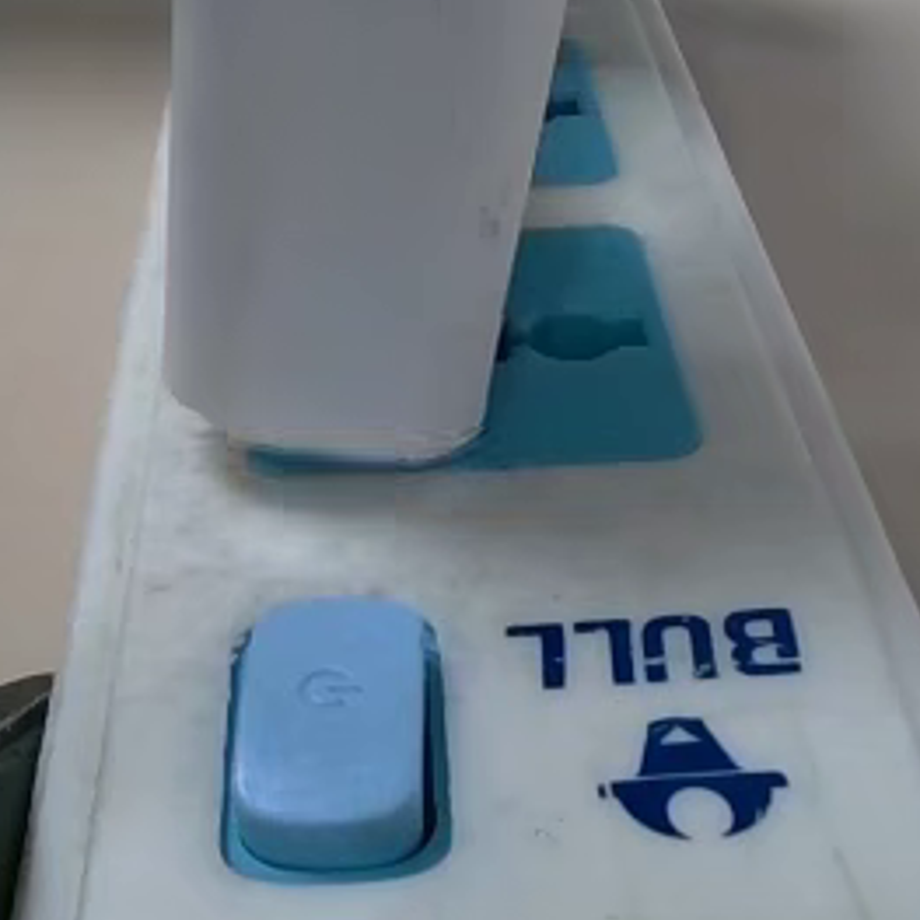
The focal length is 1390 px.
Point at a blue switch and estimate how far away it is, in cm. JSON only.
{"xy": [330, 788], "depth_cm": 7.3}
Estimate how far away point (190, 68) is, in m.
0.080
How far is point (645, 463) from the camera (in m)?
0.093
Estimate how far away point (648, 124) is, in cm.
13.4
